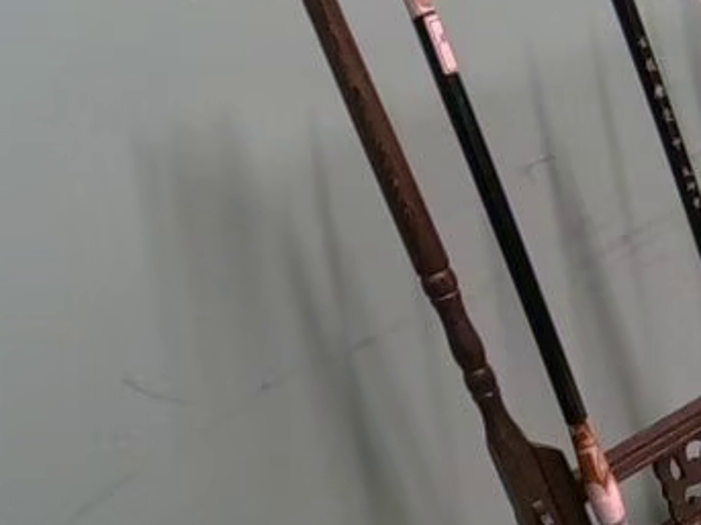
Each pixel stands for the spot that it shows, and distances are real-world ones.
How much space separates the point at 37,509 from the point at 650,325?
0.300 metres

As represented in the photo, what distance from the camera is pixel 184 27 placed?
13.69 inches

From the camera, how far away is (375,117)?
25.4 cm

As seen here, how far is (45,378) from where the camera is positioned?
0.345 m

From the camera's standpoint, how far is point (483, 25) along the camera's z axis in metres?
0.374

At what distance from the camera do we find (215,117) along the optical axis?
35.3cm

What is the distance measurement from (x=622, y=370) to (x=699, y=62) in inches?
6.41

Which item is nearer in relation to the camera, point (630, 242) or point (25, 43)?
point (25, 43)

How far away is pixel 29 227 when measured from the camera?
340 millimetres

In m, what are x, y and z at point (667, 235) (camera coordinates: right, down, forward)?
(0.164, -0.014, 0.403)

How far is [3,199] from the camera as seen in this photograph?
1.107ft

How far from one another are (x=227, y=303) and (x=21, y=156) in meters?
0.099

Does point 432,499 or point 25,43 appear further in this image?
point 432,499

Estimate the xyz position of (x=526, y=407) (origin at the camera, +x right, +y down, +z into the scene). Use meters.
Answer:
(0.087, 0.072, 0.389)

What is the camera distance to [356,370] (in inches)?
14.75

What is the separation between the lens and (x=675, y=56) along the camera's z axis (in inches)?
15.60

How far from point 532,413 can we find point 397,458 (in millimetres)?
71

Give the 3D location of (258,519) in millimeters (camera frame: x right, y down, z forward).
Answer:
(-42, 118, 369)

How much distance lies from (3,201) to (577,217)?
10.02 inches

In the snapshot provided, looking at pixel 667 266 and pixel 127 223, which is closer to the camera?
pixel 127 223

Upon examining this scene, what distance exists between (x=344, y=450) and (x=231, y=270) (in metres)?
0.098
